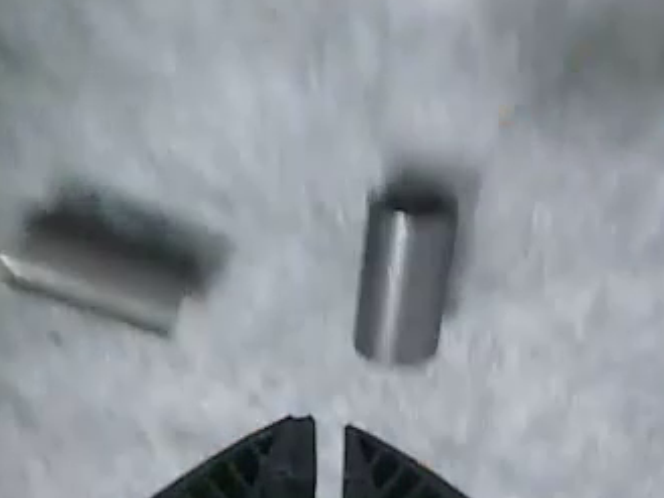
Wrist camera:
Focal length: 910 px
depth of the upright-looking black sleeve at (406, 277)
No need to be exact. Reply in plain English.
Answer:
The upright-looking black sleeve at (406, 277) has a depth from the camera of 17 centimetres.
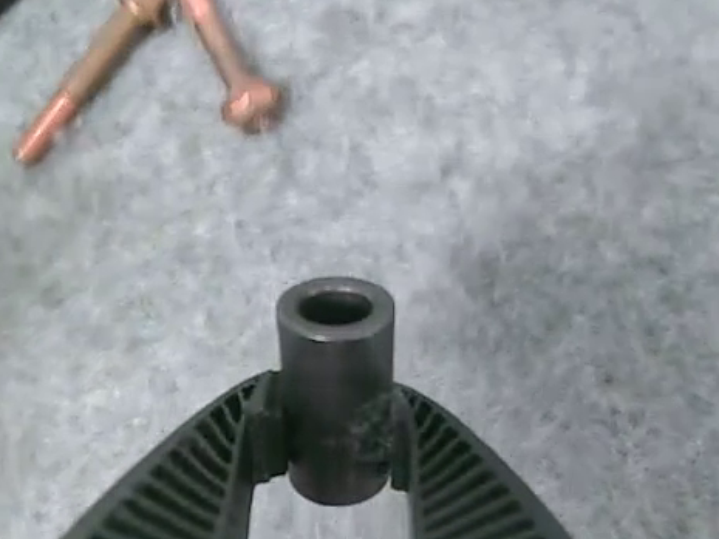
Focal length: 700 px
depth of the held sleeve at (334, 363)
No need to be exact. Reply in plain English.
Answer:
The held sleeve at (334, 363) has a depth from the camera of 11 centimetres.
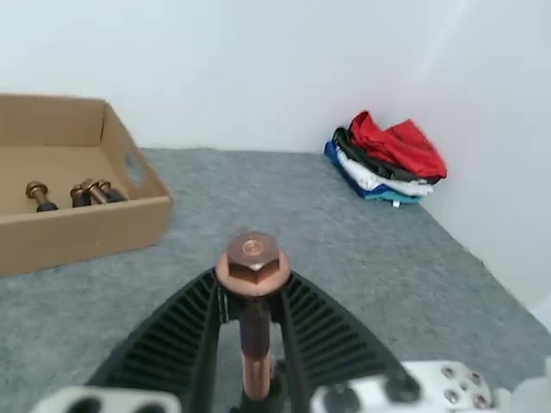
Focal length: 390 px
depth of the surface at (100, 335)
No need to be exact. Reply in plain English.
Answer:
The surface at (100, 335) has a depth from the camera of 32 centimetres.
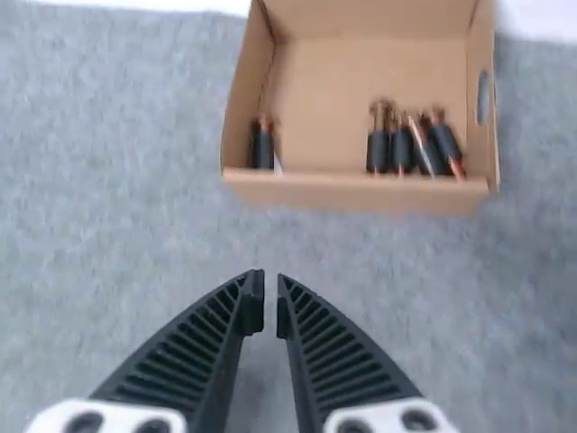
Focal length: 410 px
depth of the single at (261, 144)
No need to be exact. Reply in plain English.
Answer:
The single at (261, 144) has a depth from the camera of 36 centimetres.
